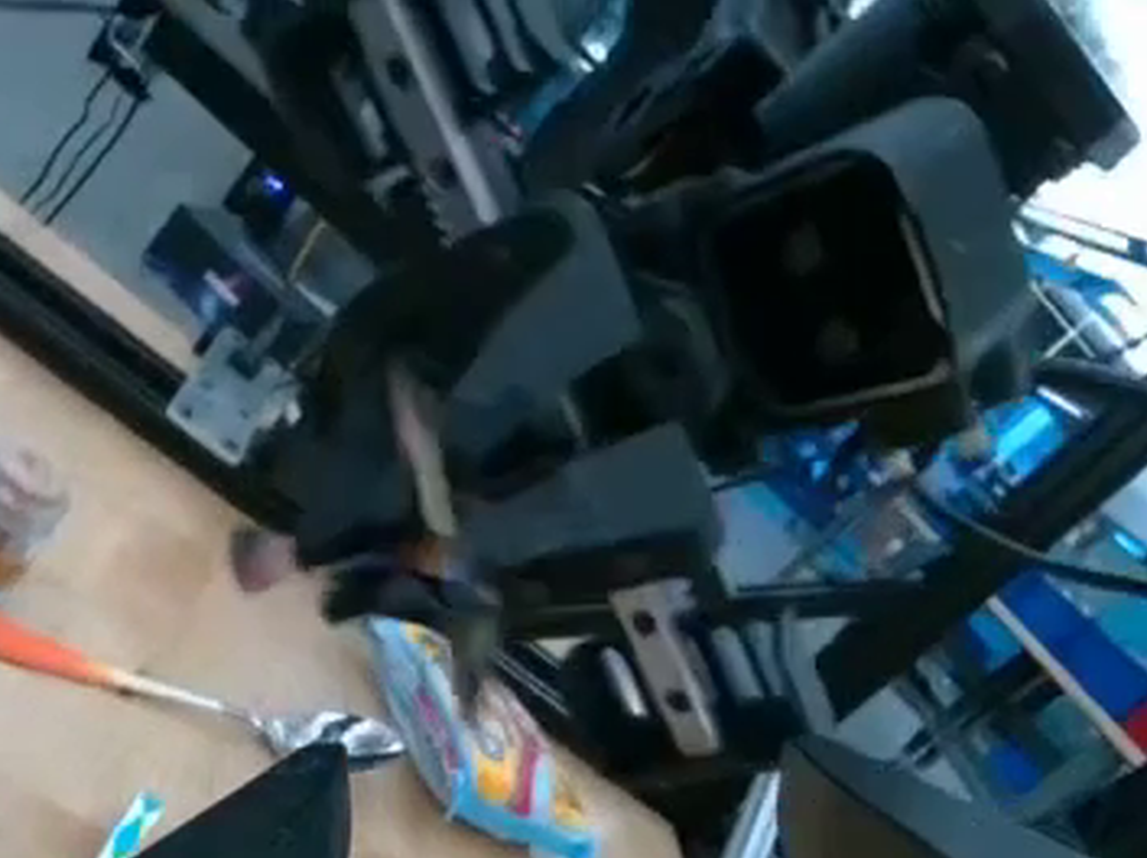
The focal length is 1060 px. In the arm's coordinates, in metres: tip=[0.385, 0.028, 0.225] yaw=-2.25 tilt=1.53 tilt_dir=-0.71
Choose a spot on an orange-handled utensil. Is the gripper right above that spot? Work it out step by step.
Orange-handled utensil: pixel (79, 664)
Going straight down, the gripper lands: below the image
Gap right in the image ~ -0.041 m
Gap up in the image ~ 0.282 m
Image right, in the arm's axes = (cos(yaw), sin(yaw)) = (cos(-2.25), sin(-2.25)) = (-0.628, -0.778)
Image up, in the arm's axes = (-sin(yaw), cos(yaw)) = (0.778, -0.628)
Move = gap right * image right + gap up * image up = -0.041 * (-0.628, -0.778) + 0.282 * (0.778, -0.628) = (0.245, -0.145) m
New position = tip + move = (0.385, 0.028) + (0.245, -0.145) = (0.630, -0.117) m
Distance to move = sqrt(0.245**2 + (-0.145)**2) = 0.285 m
Lined up (within 0.02 m)? 0.285 >= 0.02, so no
